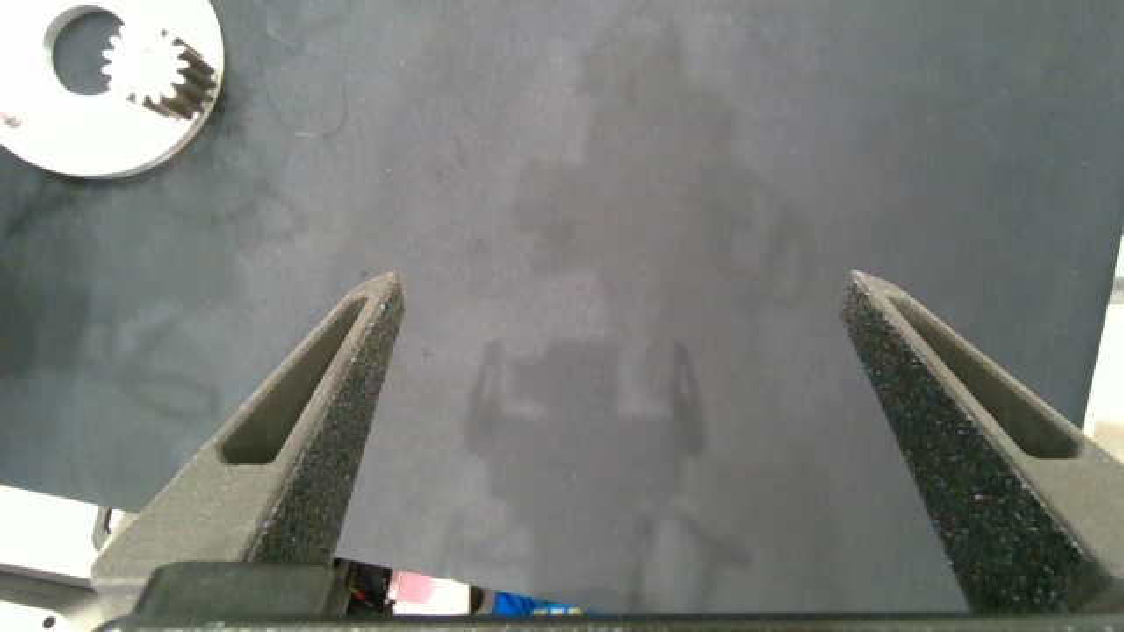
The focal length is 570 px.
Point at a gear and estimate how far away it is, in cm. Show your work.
Location: (162, 76)
Opposite edges: (144, 103), (177, 37)
Apparent size = √((177 − 144)² + (103 − 37)²) = 74 px
Actual size ≈ 3.8 cm
Distance = focal length × actual size ÷ apparent size = 570 × 3.8 ÷ 74 = 29.3 cm
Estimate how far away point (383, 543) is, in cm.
31.9
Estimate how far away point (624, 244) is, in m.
0.33
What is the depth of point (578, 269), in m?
0.33
